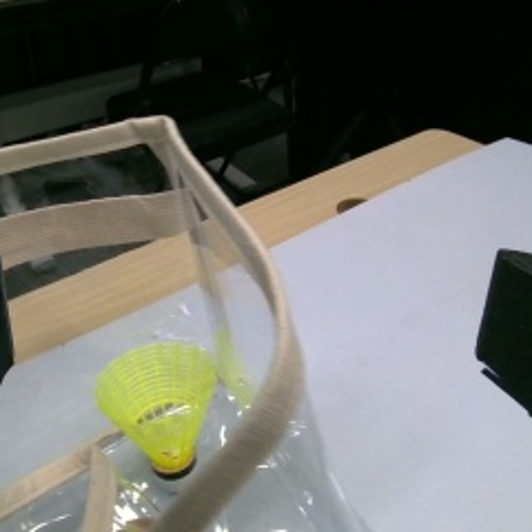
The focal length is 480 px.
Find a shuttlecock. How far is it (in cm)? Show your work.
Location: (156, 382)
Opposite edges: (130, 435), (212, 361)
Span in pixels = √((212 − 130)² + (435 − 361)²) = 110 px
Actual span ≈ 5.9 cm
Distance = focal length × actual span / span in pixels = 480 × 5.9 / 110 = 25.7 cm
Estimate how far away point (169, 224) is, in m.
0.226
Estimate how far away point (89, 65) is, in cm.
158.6
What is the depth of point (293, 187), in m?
0.571
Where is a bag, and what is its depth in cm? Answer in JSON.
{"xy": [147, 298], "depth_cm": 42.4}
